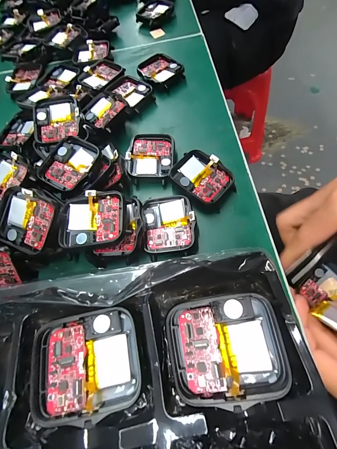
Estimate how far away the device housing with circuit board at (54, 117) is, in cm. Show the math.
Edge pixels: (55, 97), (55, 143)
Actual size ~ 3.9 cm
Size in pixels = 143 - 97 = 46 px
Focal length ~ 230 px
Depth = focal length * actual size / size in pixels = 230 * 3.9 / 46 = 19.5 cm
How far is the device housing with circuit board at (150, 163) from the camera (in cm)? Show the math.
Edge pixels: (163, 134), (163, 186)
Actual size ~ 4.2 cm
Size in pixels = 186 - 134 = 52 px
Depth = focal length * actual size / size in pixels = 230 * 4.2 / 52 = 18.6 cm
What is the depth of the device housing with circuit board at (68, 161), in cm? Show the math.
Edge pixels: (86, 141), (51, 186)
Actual size ~ 4.3 cm
Size in pixels = sqrt((86 - 51)**2 + (186 - 141)**2) = 57 px
Depth = focal length * actual size / size in pixels = 230 * 4.3 / 57 = 17.4 cm
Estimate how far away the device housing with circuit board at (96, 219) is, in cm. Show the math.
Edge pixels: (59, 219), (124, 219)
Actual size ~ 4.2 cm
Size in pixels = 124 - 59 = 65 px
Depth = focal length * actual size / size in pixels = 230 * 4.2 / 65 = 14.9 cm
